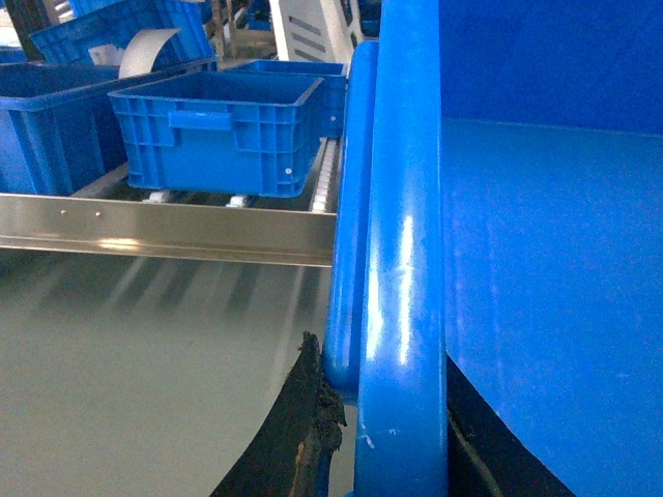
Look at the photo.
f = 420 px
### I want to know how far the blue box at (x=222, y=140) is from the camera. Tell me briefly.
I'd estimate 0.721m.

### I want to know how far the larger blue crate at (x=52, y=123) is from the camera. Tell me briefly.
I'd estimate 0.659m.

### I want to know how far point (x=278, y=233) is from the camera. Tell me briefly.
I'd estimate 0.708m.

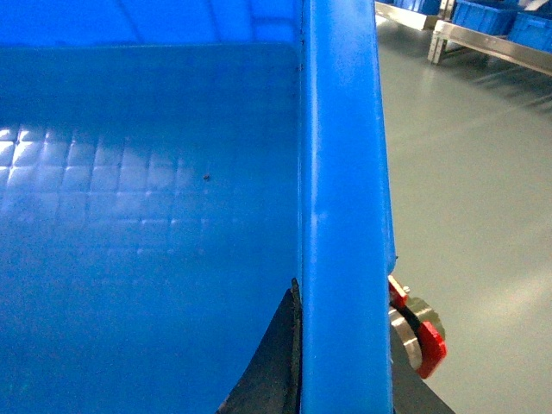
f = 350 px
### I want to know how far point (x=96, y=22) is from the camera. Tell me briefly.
I'd estimate 0.248m.

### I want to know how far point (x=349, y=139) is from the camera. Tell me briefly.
I'd estimate 0.071m.

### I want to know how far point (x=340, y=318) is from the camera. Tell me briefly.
I'd estimate 0.064m.

